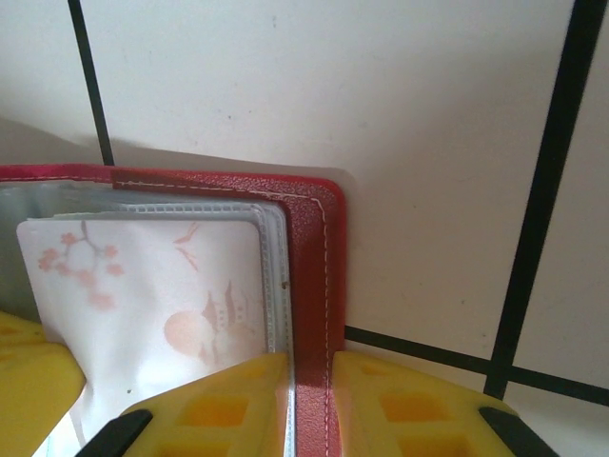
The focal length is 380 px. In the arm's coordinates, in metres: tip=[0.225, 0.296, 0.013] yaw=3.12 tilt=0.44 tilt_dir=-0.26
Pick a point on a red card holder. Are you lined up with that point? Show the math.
Red card holder: at (311, 202)
Where the gripper would land: (312, 371)
Error right in the picture ≈ 0.001 m
Error up in the picture ≈ 0.044 m
Picture right, in the arm's axes = (cos(yaw), sin(yaw)) = (cos(3.12), sin(3.12)) = (-1.000, 0.022)
Picture up, in the arm's axes = (-sin(yaw), cos(yaw)) = (-0.022, -1.000)
Move = error right × picture right + error up × picture up = 0.001 × (-1.000, 0.022) + 0.044 × (-0.022, -1.000) = (-0.002, -0.044) m
New position = tip + move = (0.225, 0.296) + (-0.002, -0.044) = (0.223, 0.252) m
Distance to move = √((-0.002)² + (-0.044)²) = 0.044 m
Lined up (within 0.02 m)? 0.044 ≥ 0.02, so no
